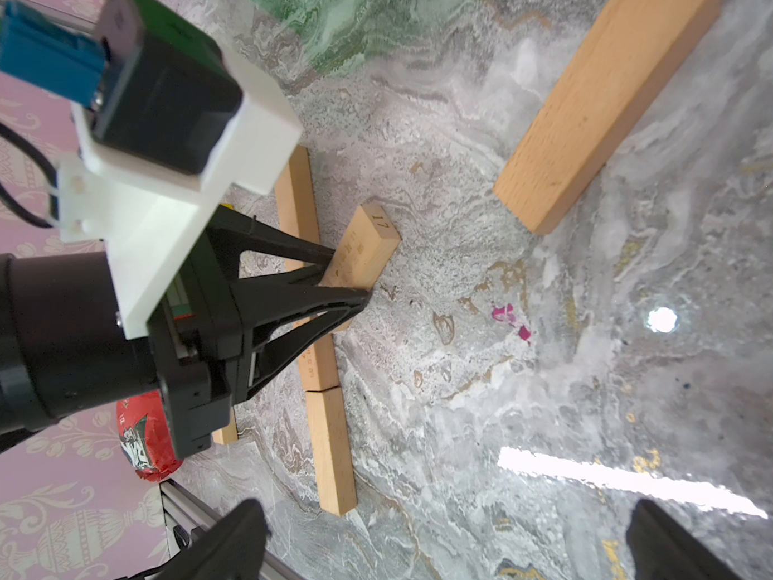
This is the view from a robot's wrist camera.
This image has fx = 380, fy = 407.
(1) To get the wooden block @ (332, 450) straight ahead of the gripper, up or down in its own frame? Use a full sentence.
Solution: In the gripper's own frame, pointing straight at the wooden block @ (332, 450) requires the gripper to move down.
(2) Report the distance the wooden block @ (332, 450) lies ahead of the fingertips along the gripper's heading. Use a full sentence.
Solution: The gripper's remaining advance to be level with the wooden block @ (332, 450) is 12 centimeters.
